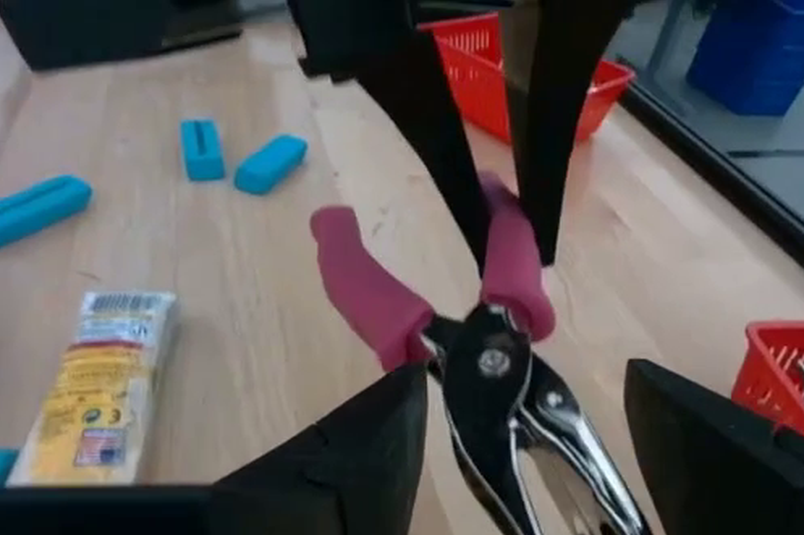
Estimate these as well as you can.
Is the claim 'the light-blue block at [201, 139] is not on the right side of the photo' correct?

Yes

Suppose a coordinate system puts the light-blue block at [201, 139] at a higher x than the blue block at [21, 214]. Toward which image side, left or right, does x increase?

Right

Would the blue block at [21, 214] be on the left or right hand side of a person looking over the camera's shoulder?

Left

